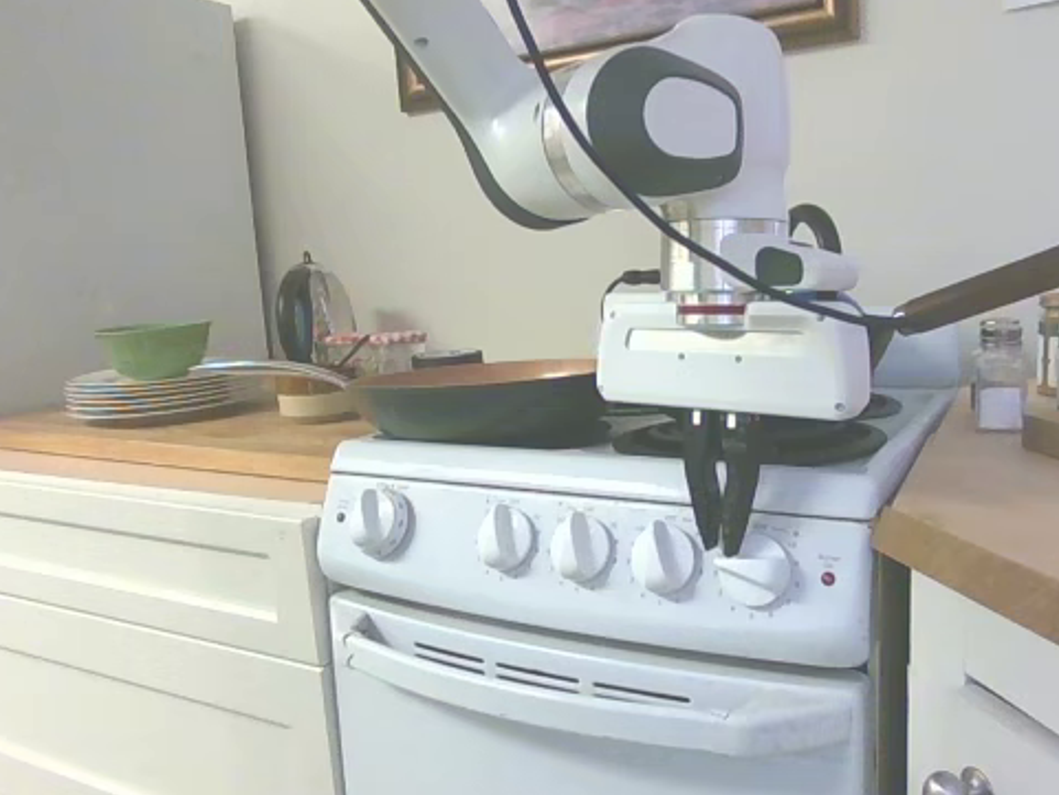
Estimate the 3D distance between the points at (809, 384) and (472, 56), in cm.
29.4
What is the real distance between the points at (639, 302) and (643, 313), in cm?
0.9
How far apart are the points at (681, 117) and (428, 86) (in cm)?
17.3
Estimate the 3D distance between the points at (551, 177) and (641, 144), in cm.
7.1
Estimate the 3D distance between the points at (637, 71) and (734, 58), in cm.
8.8
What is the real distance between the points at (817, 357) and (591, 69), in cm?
21.6
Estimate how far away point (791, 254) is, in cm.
52.4
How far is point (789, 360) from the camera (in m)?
0.54
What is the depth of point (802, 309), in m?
0.53
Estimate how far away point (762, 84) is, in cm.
54.5
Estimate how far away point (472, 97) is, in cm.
55.5
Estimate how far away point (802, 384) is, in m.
0.54
